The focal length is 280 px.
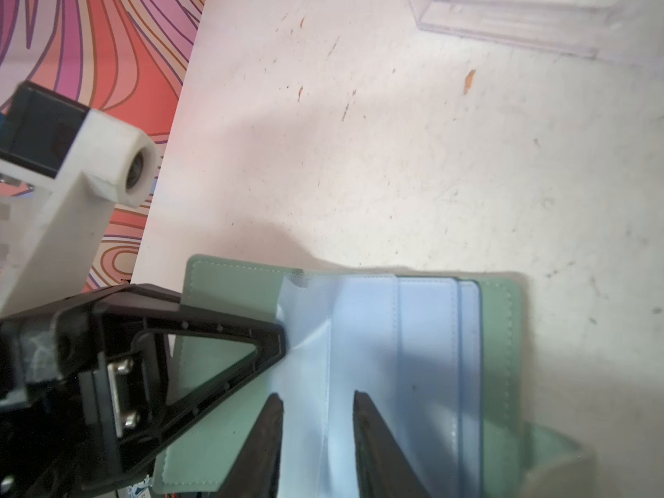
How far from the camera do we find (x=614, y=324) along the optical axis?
0.266ft

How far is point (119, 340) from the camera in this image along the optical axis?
0.102 meters

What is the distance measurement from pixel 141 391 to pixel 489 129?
0.170m

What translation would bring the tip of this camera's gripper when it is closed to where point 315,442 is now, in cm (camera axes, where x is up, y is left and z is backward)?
(-3.3, 0.1, -3.4)

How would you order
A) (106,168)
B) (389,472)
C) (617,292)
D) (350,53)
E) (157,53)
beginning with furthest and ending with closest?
(157,53)
(350,53)
(106,168)
(617,292)
(389,472)

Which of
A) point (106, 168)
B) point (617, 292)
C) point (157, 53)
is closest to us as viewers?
point (617, 292)

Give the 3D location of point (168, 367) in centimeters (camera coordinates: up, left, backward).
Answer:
(-5.4, 7.9, -12.9)

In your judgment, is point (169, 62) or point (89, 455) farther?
point (169, 62)

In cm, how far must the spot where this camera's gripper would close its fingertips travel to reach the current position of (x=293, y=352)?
5.0

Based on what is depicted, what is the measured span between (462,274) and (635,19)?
3.44 inches

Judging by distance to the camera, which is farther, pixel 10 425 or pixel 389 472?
pixel 10 425

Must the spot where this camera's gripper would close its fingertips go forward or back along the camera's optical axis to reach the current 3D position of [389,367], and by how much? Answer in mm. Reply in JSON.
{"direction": "forward", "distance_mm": 21}

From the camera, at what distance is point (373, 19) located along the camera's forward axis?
0.168 metres

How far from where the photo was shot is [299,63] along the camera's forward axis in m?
0.213

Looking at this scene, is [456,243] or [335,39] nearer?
[456,243]

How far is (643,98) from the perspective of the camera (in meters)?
0.087

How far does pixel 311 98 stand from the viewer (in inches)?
7.63

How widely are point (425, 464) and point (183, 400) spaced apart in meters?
0.103

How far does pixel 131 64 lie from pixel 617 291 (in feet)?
1.928

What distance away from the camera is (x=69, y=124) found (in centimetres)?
10.1

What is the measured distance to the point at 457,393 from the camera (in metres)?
0.098

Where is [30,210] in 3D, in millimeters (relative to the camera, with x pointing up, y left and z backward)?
(14, 116, -99)

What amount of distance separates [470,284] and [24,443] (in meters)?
0.163

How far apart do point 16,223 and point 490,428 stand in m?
0.180

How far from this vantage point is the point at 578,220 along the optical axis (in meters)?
0.090

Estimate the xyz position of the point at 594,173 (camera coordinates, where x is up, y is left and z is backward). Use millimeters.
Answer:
(21, -79, -90)

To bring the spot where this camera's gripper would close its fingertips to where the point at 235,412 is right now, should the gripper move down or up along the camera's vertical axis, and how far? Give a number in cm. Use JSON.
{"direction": "down", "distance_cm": 2.8}
